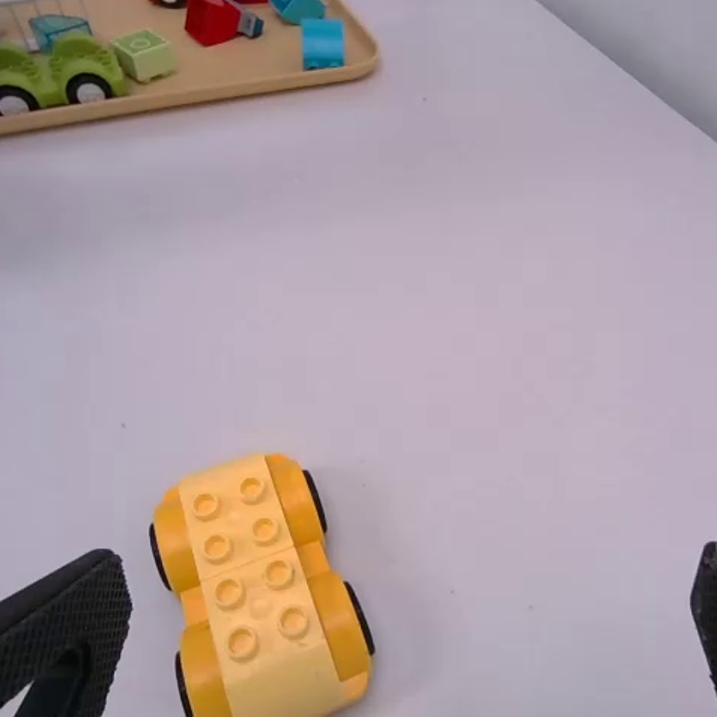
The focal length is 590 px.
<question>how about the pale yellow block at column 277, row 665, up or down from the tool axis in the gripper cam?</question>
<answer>down</answer>
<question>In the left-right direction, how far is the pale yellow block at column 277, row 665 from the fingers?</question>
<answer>left: 0.039 m</answer>
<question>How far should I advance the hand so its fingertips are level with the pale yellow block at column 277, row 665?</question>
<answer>0.049 m</answer>
